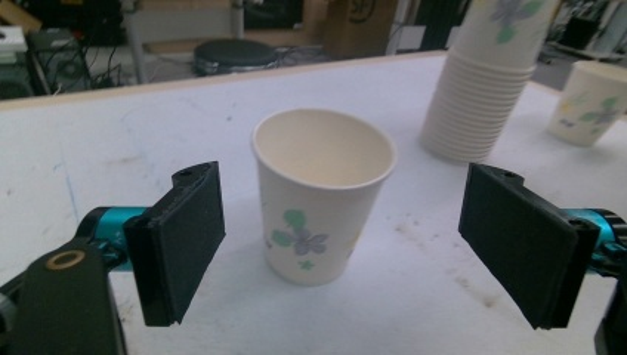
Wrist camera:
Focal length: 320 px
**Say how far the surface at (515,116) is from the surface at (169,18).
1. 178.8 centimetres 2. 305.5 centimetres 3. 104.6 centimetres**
1

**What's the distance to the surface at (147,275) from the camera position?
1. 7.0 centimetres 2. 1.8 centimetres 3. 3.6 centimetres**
1

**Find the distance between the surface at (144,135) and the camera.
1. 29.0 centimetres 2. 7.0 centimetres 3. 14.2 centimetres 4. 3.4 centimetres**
1

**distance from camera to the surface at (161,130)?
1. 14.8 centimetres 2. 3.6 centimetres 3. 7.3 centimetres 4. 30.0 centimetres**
4

